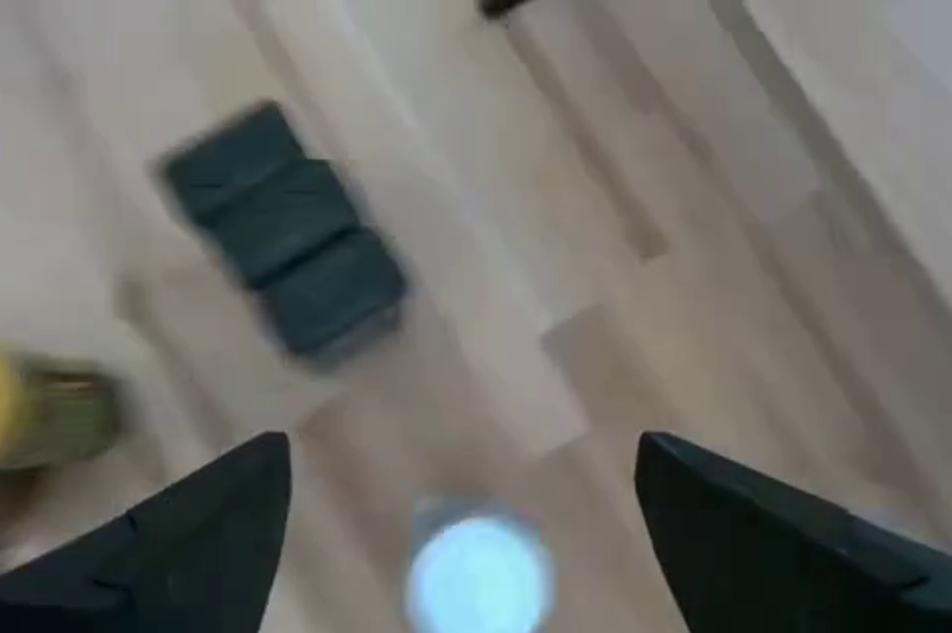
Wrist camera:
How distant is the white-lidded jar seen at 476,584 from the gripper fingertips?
4.6 inches
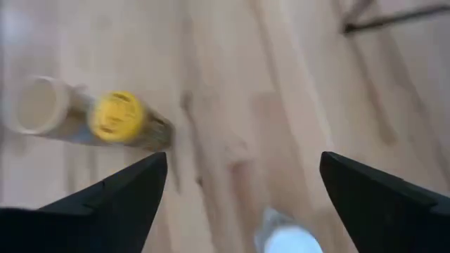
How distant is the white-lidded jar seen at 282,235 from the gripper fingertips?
4.1 inches
